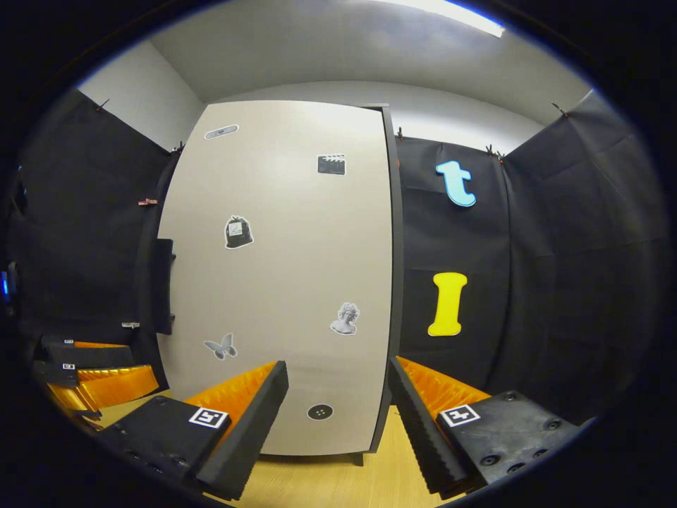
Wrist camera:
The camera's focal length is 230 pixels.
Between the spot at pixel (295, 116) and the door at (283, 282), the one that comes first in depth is the door at (283, 282).
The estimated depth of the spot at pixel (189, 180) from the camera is 0.268 metres.
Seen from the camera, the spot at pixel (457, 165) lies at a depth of 0.883 metres.
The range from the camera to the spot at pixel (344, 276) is 0.274 metres.
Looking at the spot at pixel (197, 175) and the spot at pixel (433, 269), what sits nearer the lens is the spot at pixel (197, 175).
